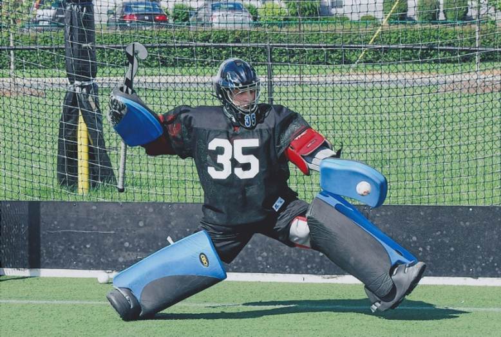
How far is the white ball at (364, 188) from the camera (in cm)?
878.9
